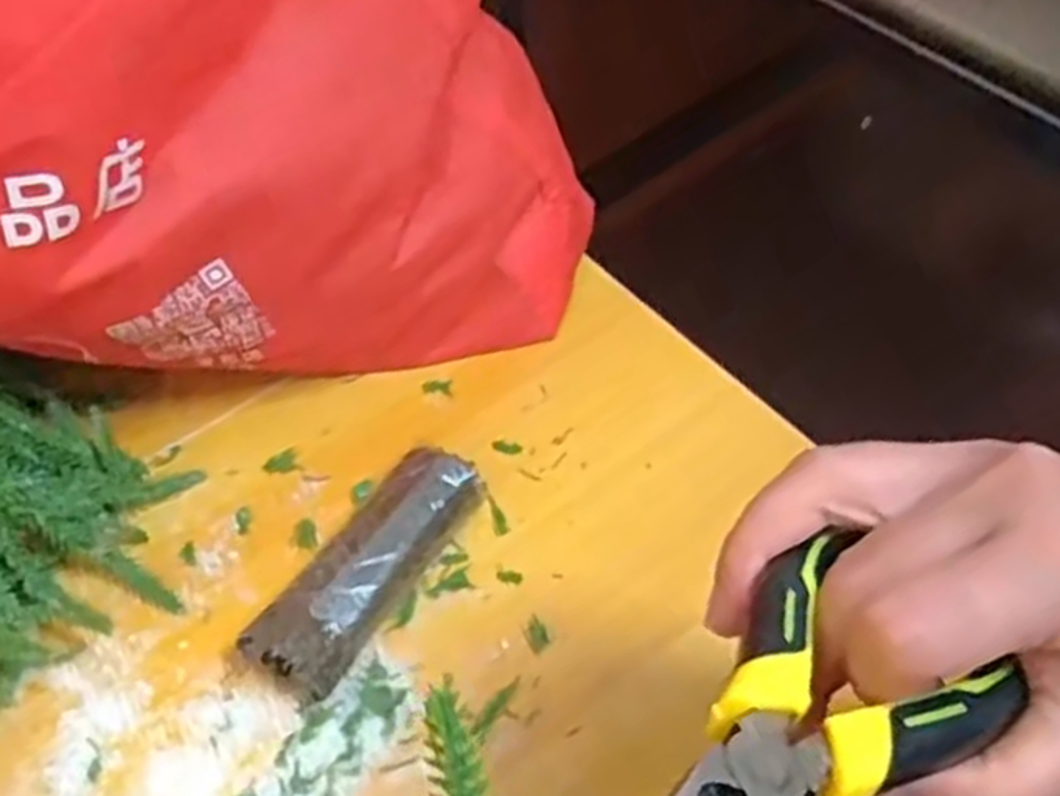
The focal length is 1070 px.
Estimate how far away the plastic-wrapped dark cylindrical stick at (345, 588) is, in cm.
41.0
